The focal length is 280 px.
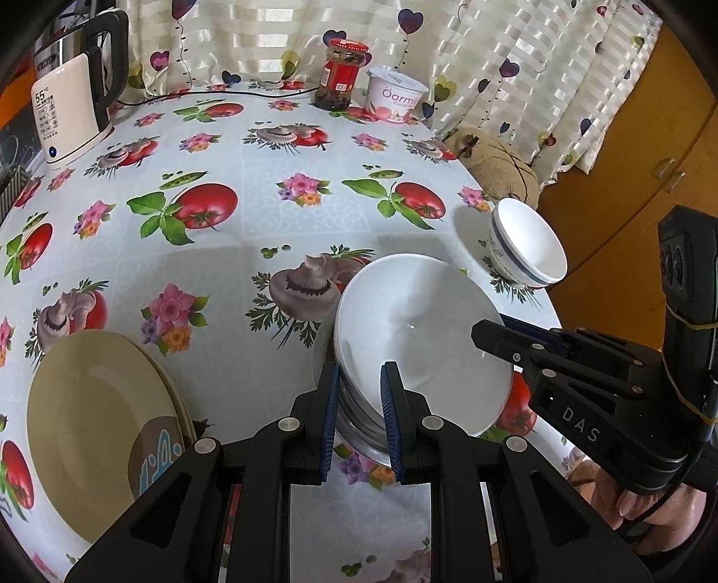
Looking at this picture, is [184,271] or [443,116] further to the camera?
[443,116]

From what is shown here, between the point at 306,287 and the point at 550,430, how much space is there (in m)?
0.278

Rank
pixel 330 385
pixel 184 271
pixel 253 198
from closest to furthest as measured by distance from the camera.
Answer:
1. pixel 330 385
2. pixel 184 271
3. pixel 253 198

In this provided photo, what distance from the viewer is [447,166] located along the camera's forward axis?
39.1 centimetres

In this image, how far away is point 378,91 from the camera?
37.8 centimetres

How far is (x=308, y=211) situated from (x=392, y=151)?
0.198 metres

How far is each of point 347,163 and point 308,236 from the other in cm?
14.2

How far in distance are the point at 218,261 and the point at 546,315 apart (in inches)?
14.10

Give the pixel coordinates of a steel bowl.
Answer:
[359,433]

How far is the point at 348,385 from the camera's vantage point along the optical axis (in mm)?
120

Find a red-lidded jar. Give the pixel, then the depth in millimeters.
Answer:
(341, 74), 334 millimeters

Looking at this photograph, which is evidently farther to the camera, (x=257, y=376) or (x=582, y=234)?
(x=582, y=234)

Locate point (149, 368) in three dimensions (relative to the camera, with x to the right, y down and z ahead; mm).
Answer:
(-121, 39, 124)

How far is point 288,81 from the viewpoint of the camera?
1.406 ft

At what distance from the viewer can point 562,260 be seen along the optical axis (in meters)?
0.257

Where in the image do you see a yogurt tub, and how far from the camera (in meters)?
(395, 97), 0.377 meters

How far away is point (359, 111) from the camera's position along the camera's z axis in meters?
0.426

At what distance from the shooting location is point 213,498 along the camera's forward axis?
4.9 centimetres

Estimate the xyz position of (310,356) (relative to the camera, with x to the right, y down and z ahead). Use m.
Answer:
(-0.033, 0.039, 0.190)

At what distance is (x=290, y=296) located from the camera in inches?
8.19

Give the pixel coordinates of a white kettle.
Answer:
(72, 99)
